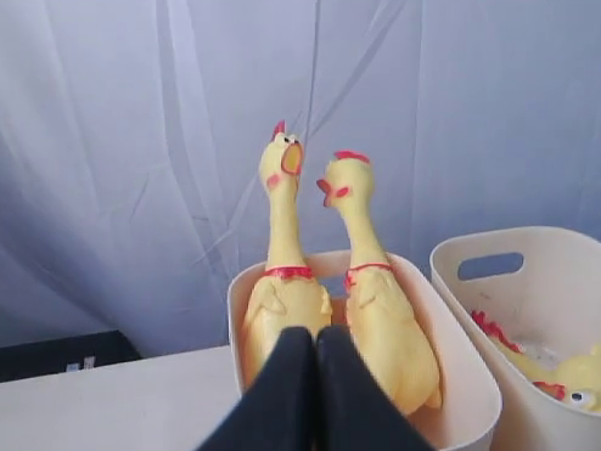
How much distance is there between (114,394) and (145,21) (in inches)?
15.57

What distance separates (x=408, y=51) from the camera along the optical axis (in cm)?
71.2

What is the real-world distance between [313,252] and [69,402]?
1.142 feet

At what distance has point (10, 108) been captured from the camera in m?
0.694

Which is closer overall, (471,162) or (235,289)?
(235,289)

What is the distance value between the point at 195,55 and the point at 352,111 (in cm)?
19.9

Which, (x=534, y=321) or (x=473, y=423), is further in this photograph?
(x=534, y=321)

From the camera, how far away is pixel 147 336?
899 millimetres

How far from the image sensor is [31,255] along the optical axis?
2.769ft

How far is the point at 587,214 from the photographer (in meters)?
0.861

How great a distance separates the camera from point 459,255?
0.605 m

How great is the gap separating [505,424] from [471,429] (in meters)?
0.034

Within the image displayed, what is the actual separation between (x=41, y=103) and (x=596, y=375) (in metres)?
0.631

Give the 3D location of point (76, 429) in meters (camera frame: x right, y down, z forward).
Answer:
(-0.214, 0.195, 0.586)

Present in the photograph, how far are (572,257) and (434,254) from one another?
0.496 feet

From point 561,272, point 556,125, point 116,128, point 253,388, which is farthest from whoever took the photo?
point 556,125

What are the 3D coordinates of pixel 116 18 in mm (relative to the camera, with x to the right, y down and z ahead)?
(-198, -222, 645)

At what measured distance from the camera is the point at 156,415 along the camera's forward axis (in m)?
0.600

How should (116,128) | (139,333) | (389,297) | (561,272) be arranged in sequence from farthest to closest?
(139,333) → (116,128) → (561,272) → (389,297)

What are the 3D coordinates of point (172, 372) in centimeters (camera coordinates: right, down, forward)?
(-13.7, 15.8, 65.2)

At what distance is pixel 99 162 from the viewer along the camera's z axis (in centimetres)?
73.2

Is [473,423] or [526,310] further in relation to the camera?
[526,310]

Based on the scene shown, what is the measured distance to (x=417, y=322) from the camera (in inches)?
21.30
